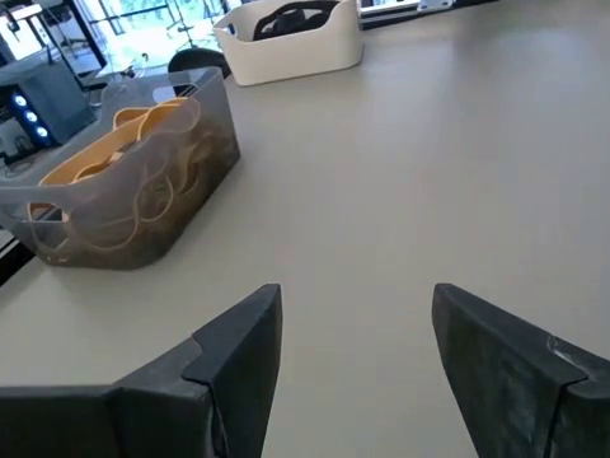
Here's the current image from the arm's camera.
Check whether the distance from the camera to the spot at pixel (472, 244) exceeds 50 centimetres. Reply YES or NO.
NO

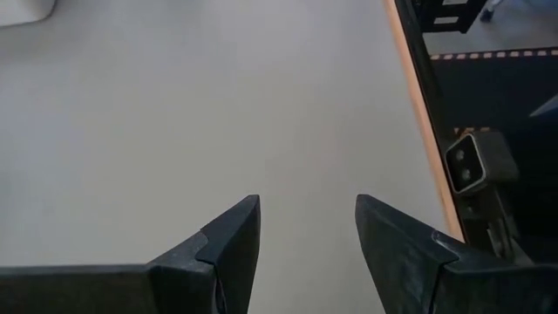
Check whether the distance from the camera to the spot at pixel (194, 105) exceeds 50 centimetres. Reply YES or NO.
NO

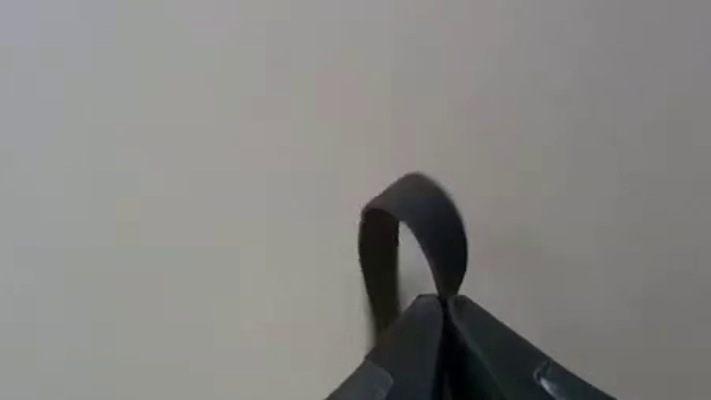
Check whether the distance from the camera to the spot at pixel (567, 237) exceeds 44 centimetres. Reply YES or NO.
NO

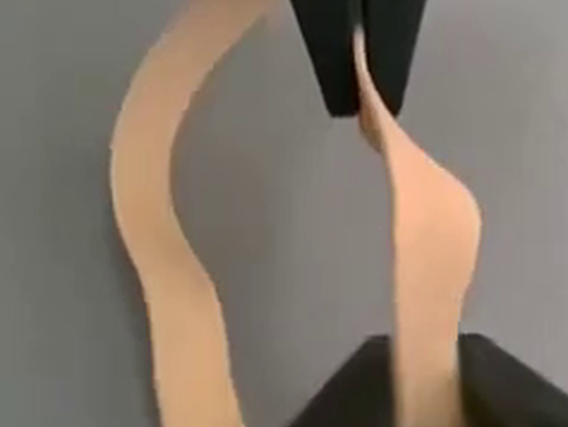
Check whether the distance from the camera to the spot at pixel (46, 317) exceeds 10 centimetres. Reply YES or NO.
YES

